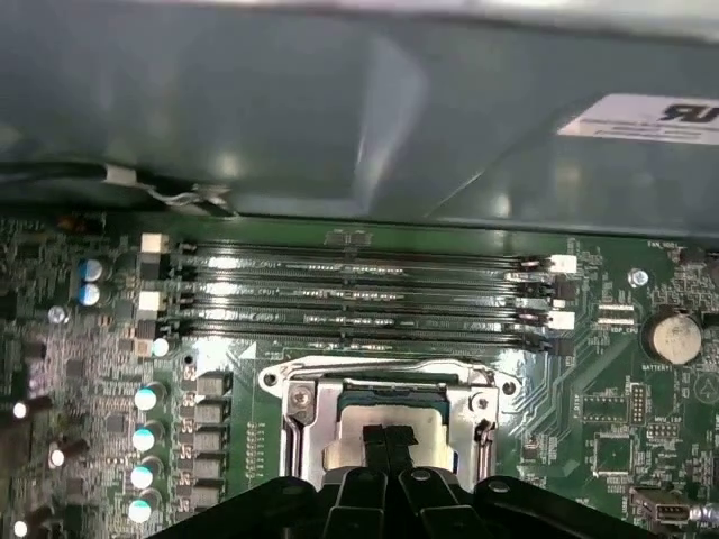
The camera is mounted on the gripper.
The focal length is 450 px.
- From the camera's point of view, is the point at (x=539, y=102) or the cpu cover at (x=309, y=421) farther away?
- The more distant is the cpu cover at (x=309, y=421).
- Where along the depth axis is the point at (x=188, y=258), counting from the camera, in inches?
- Somewhere near 6.6 inches.
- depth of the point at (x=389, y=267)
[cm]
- Roughly 17.4 centimeters from the viewpoint.
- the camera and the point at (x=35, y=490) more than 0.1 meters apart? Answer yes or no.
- Yes.
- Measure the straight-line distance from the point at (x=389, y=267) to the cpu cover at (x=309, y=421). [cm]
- Approximately 6.7 centimeters.
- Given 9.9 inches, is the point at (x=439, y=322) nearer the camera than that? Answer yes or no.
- Yes.
